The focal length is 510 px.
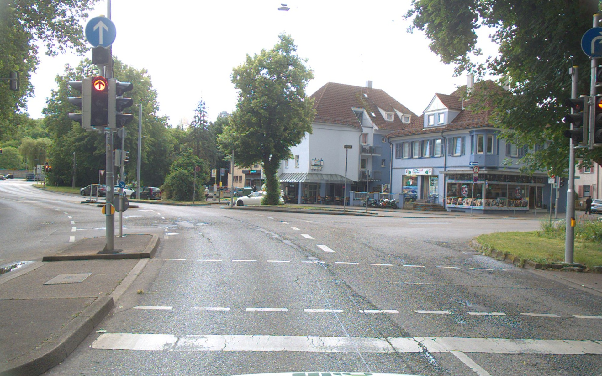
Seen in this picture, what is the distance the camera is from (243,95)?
117 feet

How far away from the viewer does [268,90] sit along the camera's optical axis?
33546 mm

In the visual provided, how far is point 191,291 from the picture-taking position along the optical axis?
7244 mm

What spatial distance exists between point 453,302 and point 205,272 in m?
4.18

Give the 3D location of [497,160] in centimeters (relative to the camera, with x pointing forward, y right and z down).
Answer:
(4384, 1657, -199)

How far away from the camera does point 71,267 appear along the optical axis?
9.27 m

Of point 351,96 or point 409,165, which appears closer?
point 409,165

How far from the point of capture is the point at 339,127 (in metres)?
58.1

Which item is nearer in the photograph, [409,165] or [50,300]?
[50,300]

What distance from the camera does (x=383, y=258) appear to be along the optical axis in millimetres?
11291

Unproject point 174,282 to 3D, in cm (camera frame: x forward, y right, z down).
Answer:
(779, -202, 143)

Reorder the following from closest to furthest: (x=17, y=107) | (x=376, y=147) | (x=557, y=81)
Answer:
(x=557, y=81)
(x=17, y=107)
(x=376, y=147)

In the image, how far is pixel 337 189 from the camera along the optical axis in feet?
218

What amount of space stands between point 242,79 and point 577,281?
97.9 ft

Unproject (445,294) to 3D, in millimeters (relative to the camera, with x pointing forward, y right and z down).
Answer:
(7546, 2081, 1555)

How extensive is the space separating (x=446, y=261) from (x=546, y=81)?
712 centimetres

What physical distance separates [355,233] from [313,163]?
39.2 m

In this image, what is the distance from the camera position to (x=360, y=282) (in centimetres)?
819

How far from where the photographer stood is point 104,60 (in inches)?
374

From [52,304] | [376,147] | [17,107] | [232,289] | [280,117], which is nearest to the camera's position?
[52,304]

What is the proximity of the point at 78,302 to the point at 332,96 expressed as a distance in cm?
5757

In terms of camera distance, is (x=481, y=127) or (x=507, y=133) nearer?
(x=507, y=133)

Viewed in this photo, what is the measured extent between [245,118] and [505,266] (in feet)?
85.5
